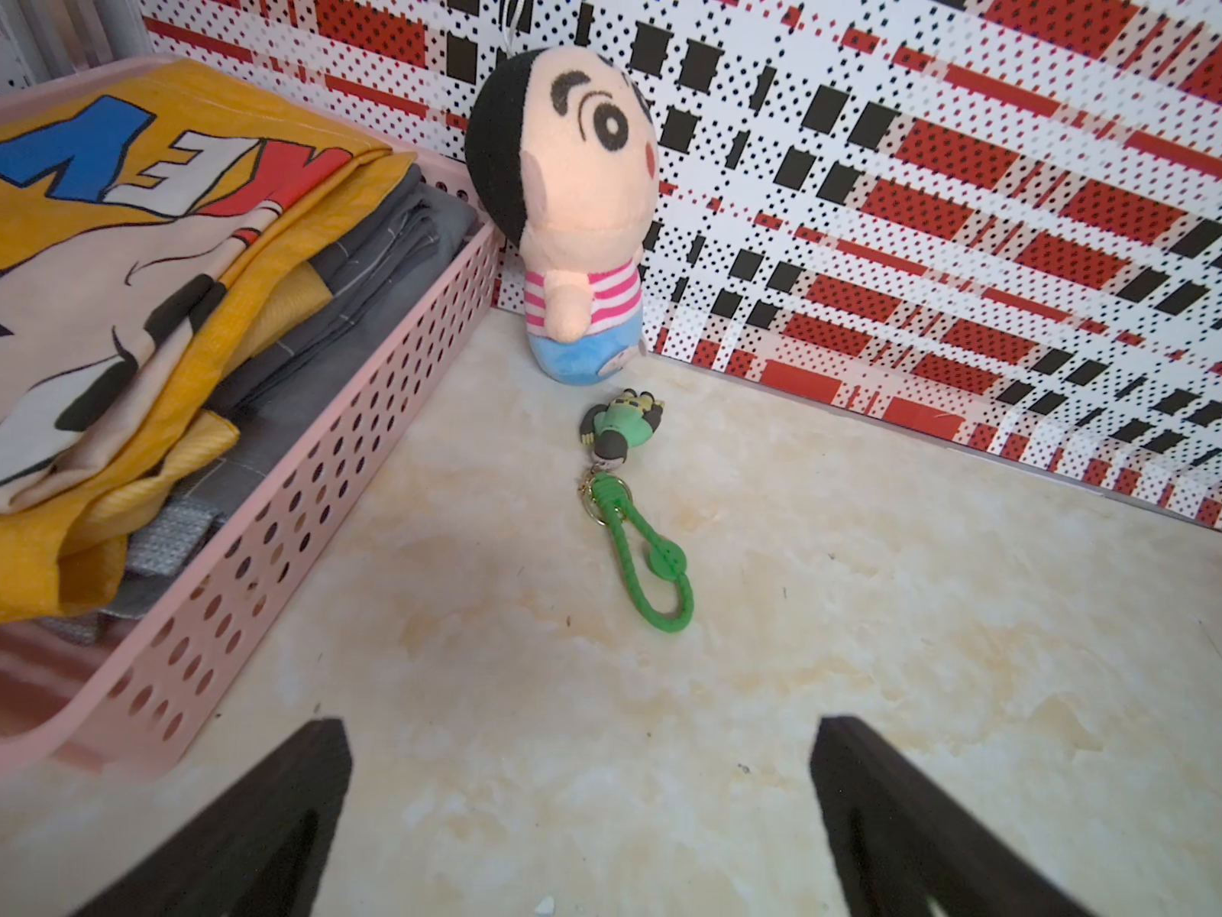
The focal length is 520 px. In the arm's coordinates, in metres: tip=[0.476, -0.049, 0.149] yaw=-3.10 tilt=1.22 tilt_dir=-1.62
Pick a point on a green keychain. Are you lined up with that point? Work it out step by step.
Green keychain: at (619, 425)
Where the gripper would land if lowered vertically: (496, 852)
Error right in the image ≈ 0.052 m
Error up in the image ≈ 0.200 m
Image right, in the arm's axes = (cos(yaw), sin(yaw)) = (cos(-3.10), sin(-3.10)) = (-0.999, -0.042)
Image up, in the arm's axes = (-sin(yaw), cos(yaw)) = (0.042, -0.999)
Move = error right × image right + error up × image up = 0.052 × (-0.999, -0.042) + 0.200 × (0.042, -0.999) = (-0.044, -0.202) m
Goal = tip + move = (0.476, -0.049) + (-0.044, -0.202) = (0.432, -0.251) m
Length of the move = √((-0.044)² + (-0.202)²) = 0.207 m
Lined up (within 0.02 m)? 0.207 ≥ 0.02, so no
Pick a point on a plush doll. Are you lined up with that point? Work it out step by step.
Plush doll: at (558, 138)
Where the gripper would land if lowered vertically: (496, 852)
Error right in the image ≈ -0.013 m, after correcting for the viewing angle (in raw pixels, the point is right of the landing spot)
Error up in the image ≈ 0.238 m
Image right, in the arm's axes = (cos(yaw), sin(yaw)) = (cos(-3.10), sin(-3.10)) = (-0.999, -0.042)
Image up, in the arm's axes = (-sin(yaw), cos(yaw)) = (0.042, -0.999)
Move = error right × image right + error up × image up = -0.013 × (-0.999, -0.042) + 0.238 × (0.042, -0.999) = (0.023, -0.237) m
Goal = tip + move = (0.476, -0.049) + (0.023, -0.237) = (0.499, -0.286) m
Length of the move = √(0.023² + (-0.237)²) = 0.238 m
Lined up (within 0.02 m)? 0.238 ≥ 0.02, so no
